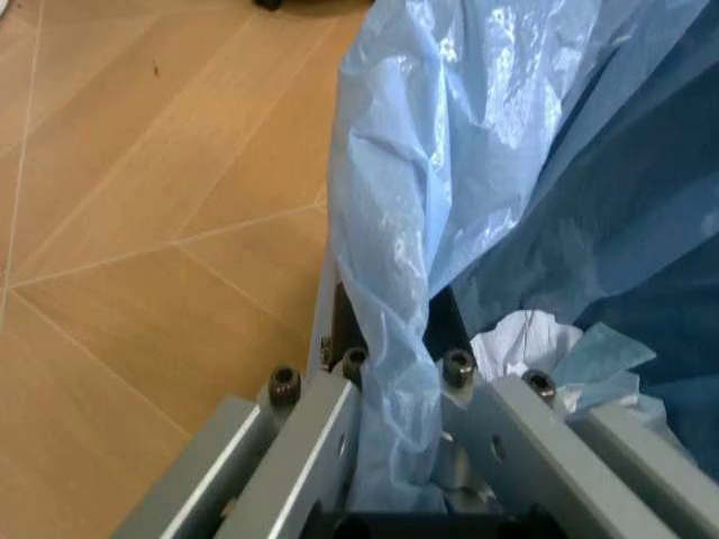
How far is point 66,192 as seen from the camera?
52.4 cm

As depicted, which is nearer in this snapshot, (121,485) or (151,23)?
(121,485)

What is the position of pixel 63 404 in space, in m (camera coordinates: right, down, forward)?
(-0.341, 0.116, 0.418)

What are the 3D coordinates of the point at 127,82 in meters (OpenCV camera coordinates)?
(-0.392, -0.242, 0.614)

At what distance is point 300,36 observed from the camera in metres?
0.692

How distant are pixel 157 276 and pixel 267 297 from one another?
0.490ft

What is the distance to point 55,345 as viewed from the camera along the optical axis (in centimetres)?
44.2

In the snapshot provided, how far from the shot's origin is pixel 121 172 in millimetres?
543

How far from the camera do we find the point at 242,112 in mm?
606

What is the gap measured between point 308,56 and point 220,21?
18.0 cm

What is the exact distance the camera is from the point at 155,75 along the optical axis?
0.623 meters

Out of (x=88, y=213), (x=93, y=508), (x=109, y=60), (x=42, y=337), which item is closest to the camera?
(x=93, y=508)

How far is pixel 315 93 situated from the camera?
0.636 meters

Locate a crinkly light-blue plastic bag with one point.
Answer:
(448,167)

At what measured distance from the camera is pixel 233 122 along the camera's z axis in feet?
1.955

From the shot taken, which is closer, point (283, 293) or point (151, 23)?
point (283, 293)

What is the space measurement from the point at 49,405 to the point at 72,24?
540mm

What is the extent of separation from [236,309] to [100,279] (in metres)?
0.184
